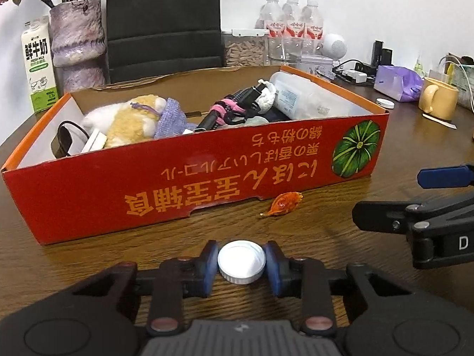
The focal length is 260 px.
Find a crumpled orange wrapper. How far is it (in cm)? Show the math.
Position in the image: (282, 203)
Endpoints: (260, 215), (302, 194)
Size in the image = sqrt((302 - 260)**2 + (215 - 194)**2) = 47 px
Real size ~ 3.8 cm
Distance = focal length * real size / size in the image = 260 * 3.8 / 47 = 21.0 cm
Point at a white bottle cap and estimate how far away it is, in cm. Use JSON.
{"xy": [241, 262], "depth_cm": 15.1}
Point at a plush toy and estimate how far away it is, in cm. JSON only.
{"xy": [131, 119], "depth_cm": 23.3}
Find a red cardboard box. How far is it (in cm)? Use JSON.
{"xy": [173, 178], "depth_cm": 17.2}
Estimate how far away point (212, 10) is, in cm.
47.6
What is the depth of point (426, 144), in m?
0.34
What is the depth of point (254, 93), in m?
0.23
